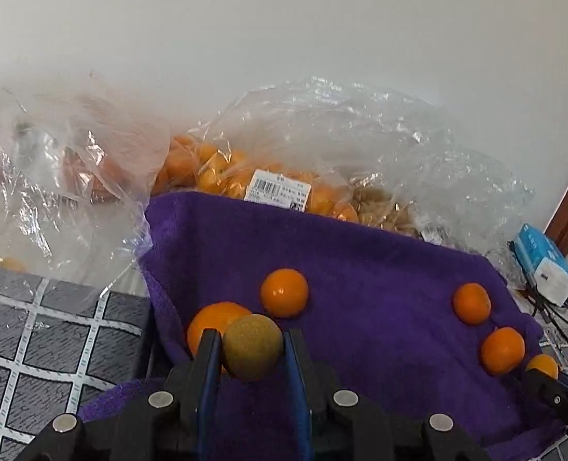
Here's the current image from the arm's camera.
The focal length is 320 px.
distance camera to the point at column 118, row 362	14 centimetres.
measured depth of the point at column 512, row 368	20 centimetres.
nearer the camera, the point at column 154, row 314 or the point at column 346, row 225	The point at column 154, row 314.
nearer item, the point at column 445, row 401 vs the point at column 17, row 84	The point at column 445, row 401.
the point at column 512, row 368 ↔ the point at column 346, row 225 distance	19 centimetres.
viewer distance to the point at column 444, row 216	35 centimetres.
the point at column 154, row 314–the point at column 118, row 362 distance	4 centimetres.
